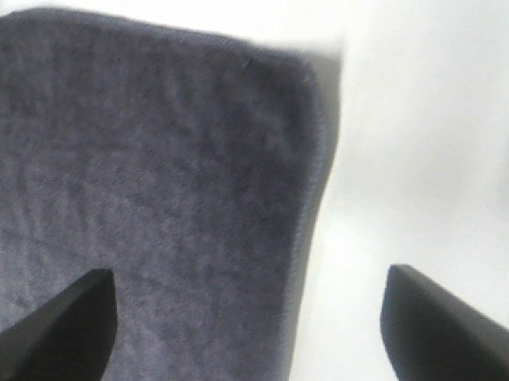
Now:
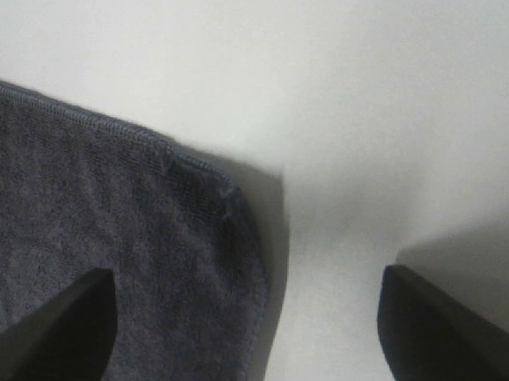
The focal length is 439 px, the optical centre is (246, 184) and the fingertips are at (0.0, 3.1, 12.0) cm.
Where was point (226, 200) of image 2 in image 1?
[296, 81]
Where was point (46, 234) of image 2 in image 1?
[127, 138]
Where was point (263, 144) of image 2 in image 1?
[328, 32]
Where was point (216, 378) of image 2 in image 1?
[279, 223]
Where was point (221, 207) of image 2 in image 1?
[291, 86]
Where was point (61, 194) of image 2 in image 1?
[144, 101]
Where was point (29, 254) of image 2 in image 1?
[109, 158]
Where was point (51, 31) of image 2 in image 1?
out of view
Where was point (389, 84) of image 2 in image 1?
out of view
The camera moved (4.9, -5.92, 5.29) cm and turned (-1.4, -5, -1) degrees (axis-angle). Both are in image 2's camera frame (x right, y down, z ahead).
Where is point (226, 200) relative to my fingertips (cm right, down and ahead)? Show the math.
In image 1: (296, 81)
Lens distortion: small
Without the rotation = (296, 81) rotated by (1.4, 5, 1) degrees = (338, 69)
Disparity in y = 69 − 200 = -131 px
Pixels from centre = 69 − 184 = -115 px
Depth = (focal length × move down − pixels from centre × move ahead) / disparity = (439 × (-5.92) − (-115) × 5.29) / (-131) = (-2598.88 − (-608.35)) / (-131) = -1990.53 / (-131) = 15.2 cm
Right of the camera = (x − centre x) × depth / focal length = (226 − 246) × 15.2 / 439 = -0.7 cm
Down from the camera = (y − centre y) × depth / focal length = (200 − 184) × 15.2 / 439 = 0.6 cm
From the fingertips = (right, down, depth) − fingertips = (-0.7, 0.6, 15.2) − (0.0, 3.1, 12.0) = (-0.7, -2.5, 3.2) cm
Is that point where the fingertips would close? no
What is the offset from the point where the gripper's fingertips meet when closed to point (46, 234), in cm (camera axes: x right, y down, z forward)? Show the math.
In image 1: (127, 138)
Lens distortion: small
Without the rotation = (127, 138) rotated by (1.4, 5, 1) degrees = (168, 126)
Disparity in x = 168 − 46 = 122 px
Pixels from centre = 168 − 246 = -78 px
Depth = (focal length × move right − pixels from centre × move ahead) / disparity = (439 × 4.9 − (-78) × 5.29) / 122 = (2151.1 − (-412.62)) / 122 = 2563.72 / 122 = 21.0 cm
Right of the camera = (x − centre x) × depth / focal length = (46 − 246) × 21.0 / 439 = -9.6 cm
Down from the camera = (y − centre y) × depth / focal length = (234 − 184) × 21.0 / 439 = 2.4 cm
From the fingertips = (right, down, depth) − fingertips = (-9.6, 2.4, 21.0) − (0.0, 3.1, 12.0) = (-9.6, -0.7, 9.0) cm
Is that point where the fingertips would close? no
